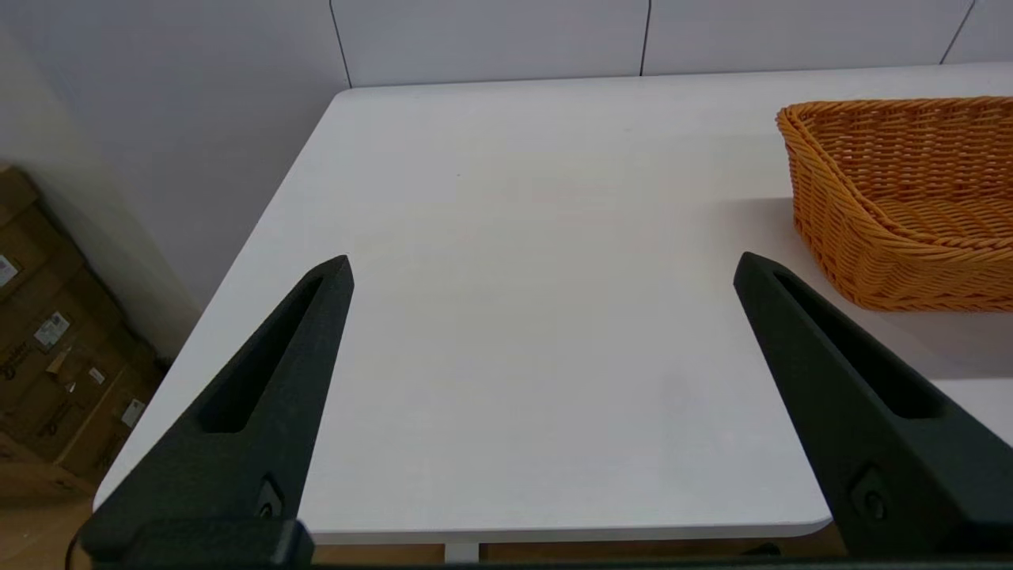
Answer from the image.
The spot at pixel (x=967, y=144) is 57 mm above the tabletop.
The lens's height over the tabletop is 272 mm.
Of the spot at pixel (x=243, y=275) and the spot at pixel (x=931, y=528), the spot at pixel (x=243, y=275) is lower.
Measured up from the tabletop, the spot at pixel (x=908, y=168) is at 39 mm.
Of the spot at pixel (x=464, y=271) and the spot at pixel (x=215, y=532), the spot at pixel (x=464, y=271) is lower.
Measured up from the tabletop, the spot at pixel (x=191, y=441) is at 210 mm.
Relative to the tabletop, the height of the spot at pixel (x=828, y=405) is 196 mm.
